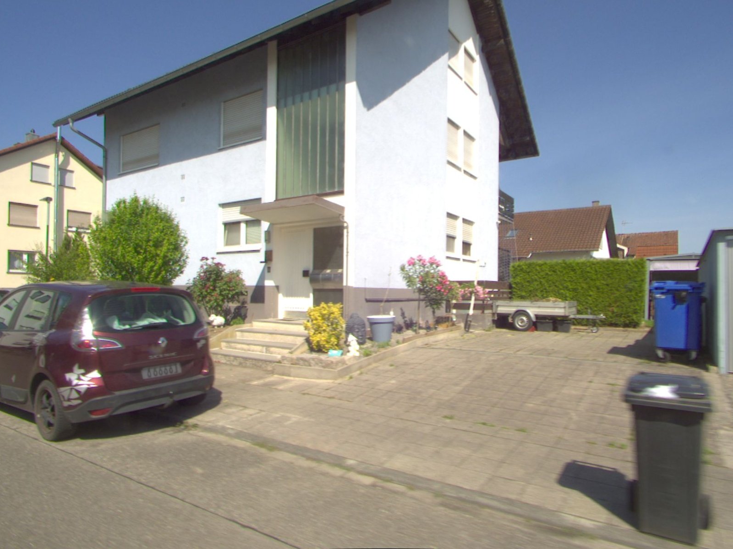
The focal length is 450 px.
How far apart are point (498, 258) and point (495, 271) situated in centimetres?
61

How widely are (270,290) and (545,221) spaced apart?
25381 mm

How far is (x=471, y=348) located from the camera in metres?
9.09

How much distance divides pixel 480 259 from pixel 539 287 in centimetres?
256

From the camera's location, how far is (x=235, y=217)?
498 inches

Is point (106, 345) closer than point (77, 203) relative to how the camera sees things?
Yes

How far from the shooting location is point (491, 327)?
12491mm

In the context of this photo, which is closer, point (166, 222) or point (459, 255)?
point (166, 222)

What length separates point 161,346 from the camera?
5033 mm

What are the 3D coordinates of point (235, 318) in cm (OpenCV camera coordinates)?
(-357, 116, 1236)

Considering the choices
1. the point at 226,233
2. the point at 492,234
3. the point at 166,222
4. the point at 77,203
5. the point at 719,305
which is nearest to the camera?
the point at 719,305

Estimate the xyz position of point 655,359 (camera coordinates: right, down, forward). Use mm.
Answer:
(5002, 1420, 7574)

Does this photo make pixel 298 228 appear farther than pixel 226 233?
No

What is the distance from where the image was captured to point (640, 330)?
12152mm

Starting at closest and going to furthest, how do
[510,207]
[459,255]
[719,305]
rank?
[719,305] < [459,255] < [510,207]

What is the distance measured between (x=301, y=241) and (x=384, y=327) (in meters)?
3.26

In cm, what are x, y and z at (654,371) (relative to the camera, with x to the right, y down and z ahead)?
(440, 142, 668)

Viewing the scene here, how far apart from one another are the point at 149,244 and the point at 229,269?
9.41 feet

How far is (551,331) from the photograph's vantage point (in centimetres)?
1212

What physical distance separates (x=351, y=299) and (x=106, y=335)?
5476 mm

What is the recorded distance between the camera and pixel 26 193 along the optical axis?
28.4 meters

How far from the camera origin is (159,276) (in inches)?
400

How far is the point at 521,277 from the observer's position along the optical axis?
14.0 metres
